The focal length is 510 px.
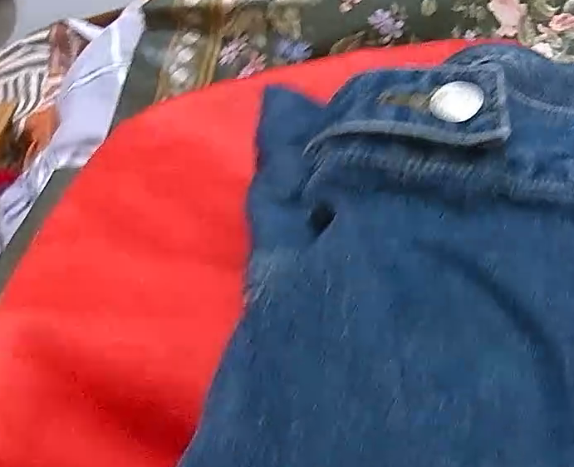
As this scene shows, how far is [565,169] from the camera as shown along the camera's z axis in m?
0.131

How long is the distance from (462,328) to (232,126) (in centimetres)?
14.9

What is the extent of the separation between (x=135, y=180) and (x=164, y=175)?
0.012 m

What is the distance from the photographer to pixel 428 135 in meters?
0.137

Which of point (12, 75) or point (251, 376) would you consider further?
point (12, 75)

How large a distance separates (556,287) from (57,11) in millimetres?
1535

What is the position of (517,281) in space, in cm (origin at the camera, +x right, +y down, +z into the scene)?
(5.8, 1.0, 12.0)

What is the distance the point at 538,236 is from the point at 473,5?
322mm

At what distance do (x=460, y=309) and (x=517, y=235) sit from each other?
0.029 m

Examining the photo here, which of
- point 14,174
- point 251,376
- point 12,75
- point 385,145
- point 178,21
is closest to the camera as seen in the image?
point 251,376

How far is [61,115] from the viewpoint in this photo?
1.176 feet

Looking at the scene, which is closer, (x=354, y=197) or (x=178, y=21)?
(x=354, y=197)

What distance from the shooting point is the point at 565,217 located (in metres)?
0.129

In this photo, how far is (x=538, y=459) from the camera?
0.097m

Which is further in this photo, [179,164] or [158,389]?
[179,164]

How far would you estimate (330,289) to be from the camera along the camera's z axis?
123mm

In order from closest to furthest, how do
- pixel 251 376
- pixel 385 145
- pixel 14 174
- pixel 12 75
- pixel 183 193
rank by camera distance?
pixel 251 376 < pixel 385 145 < pixel 183 193 < pixel 14 174 < pixel 12 75

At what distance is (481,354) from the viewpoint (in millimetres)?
112

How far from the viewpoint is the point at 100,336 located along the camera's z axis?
13.3 cm

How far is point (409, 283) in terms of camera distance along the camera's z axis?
12.4cm

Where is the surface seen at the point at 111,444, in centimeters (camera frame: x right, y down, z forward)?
(-4.9, 5.5, 12.4)

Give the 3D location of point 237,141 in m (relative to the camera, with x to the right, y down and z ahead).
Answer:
(-0.022, -0.041, 0.220)

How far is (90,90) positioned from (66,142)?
4.4 centimetres
